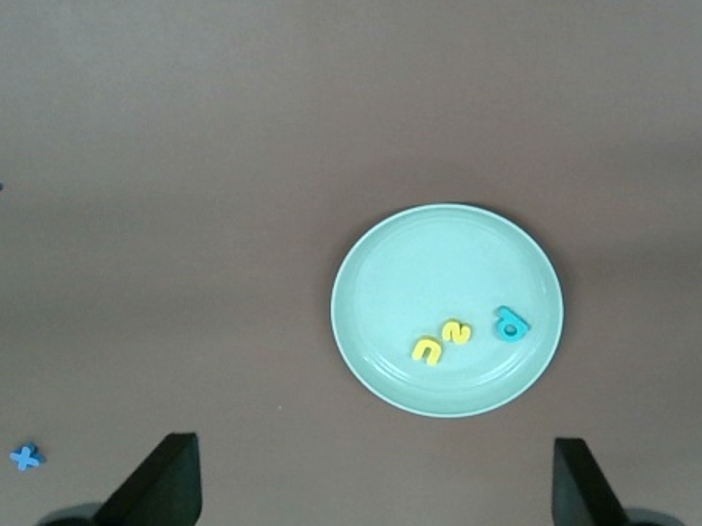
Question: How far forward until the jaws are level with the blue plate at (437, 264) (inches)? Roughly is fine. Say it as you would aloud.
Answer: Fourteen inches.

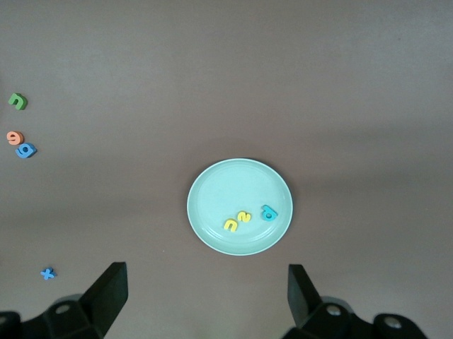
Question: How far forward until the jaws are level with the blue plate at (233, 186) (inches)? Roughly is fine. Say it as you would aloud.
Answer: Fourteen inches.

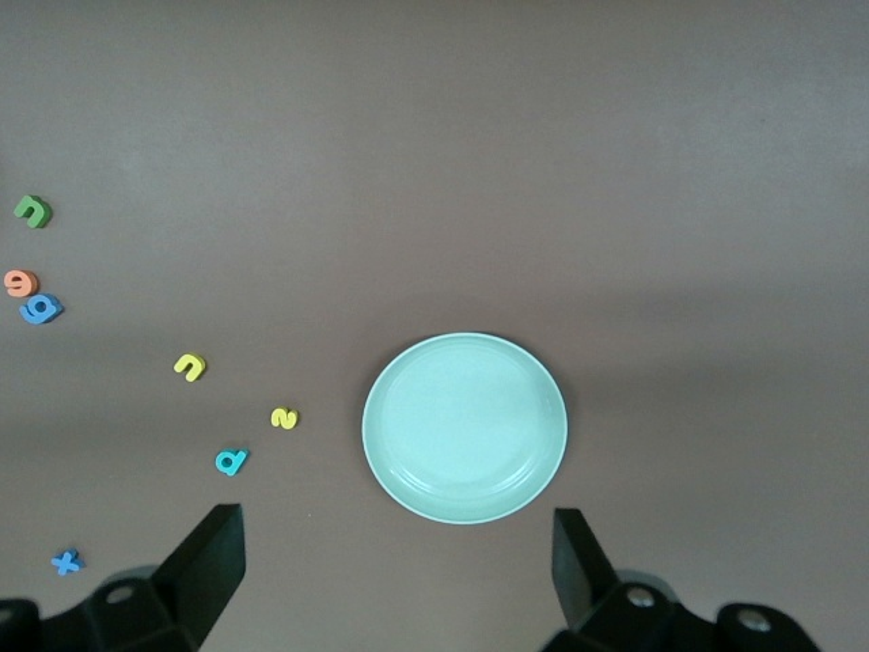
Question: How far forward until the jaws are level with the blue plate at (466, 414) (inches)? Roughly is fine. Say it as you would aloud.
Answer: Fourteen inches.

